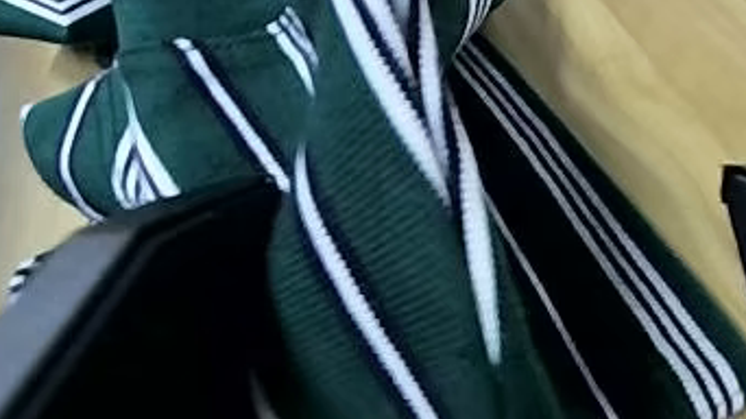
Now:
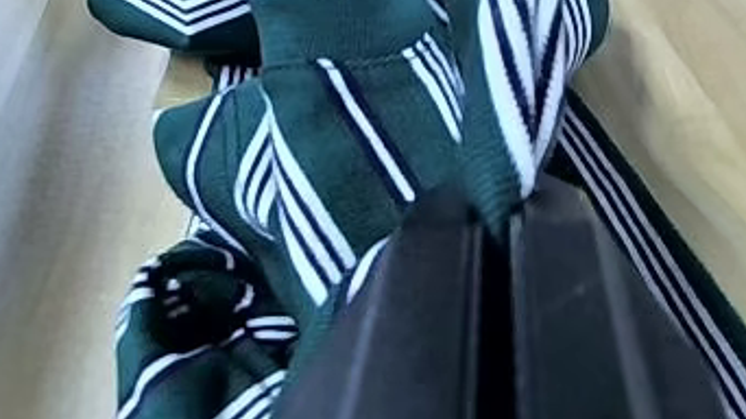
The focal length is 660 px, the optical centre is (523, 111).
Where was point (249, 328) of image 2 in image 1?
hidden
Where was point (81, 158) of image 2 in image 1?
out of view
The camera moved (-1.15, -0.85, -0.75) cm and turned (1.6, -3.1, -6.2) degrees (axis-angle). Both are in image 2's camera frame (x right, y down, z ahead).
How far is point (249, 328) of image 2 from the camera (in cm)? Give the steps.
In image 1: hidden, so can't triangulate
Depth ≈ 13.5 cm
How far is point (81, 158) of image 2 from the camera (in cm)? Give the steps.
In image 1: out of view, so can't triangulate
Depth ≈ 20.2 cm
